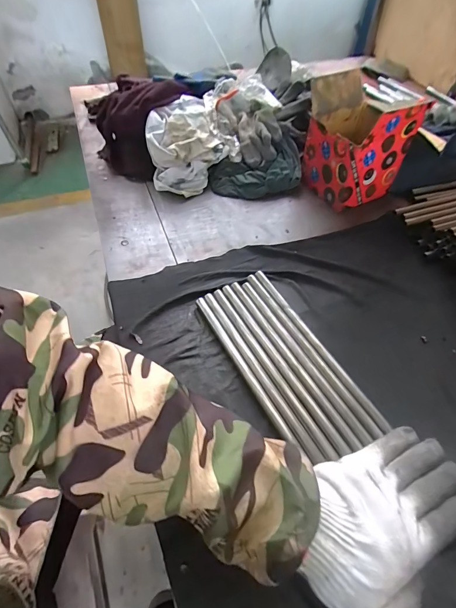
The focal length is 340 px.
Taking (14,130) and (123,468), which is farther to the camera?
(14,130)

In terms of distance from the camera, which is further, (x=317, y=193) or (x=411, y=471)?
(x=317, y=193)

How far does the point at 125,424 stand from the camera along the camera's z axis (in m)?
0.22

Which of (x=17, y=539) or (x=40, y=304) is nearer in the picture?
(x=40, y=304)

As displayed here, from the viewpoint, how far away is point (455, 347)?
17.34 inches

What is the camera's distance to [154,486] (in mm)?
232

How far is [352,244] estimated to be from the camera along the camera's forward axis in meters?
0.56

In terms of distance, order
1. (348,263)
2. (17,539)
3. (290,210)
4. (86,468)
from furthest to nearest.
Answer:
(290,210) > (348,263) > (17,539) > (86,468)

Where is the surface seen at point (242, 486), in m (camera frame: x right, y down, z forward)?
(0.011, 0.129, 0.236)

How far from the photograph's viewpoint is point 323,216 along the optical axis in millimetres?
612

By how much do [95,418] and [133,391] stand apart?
3.1 cm

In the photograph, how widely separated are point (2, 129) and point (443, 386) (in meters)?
1.84

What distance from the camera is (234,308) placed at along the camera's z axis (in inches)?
18.22

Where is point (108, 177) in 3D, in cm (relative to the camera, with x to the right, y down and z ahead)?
(-23.5, -24.8, 66.3)

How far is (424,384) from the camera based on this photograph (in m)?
0.41

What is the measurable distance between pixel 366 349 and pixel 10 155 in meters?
1.84

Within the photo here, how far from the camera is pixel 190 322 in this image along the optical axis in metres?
0.46

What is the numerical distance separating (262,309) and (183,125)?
0.41 meters

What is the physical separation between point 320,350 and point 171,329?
19.5cm

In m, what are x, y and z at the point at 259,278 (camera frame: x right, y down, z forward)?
(0.048, -0.038, 0.501)

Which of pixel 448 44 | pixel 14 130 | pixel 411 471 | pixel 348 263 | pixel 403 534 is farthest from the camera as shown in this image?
pixel 14 130

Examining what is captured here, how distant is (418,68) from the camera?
3.381 ft

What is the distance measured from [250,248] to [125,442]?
0.40 m
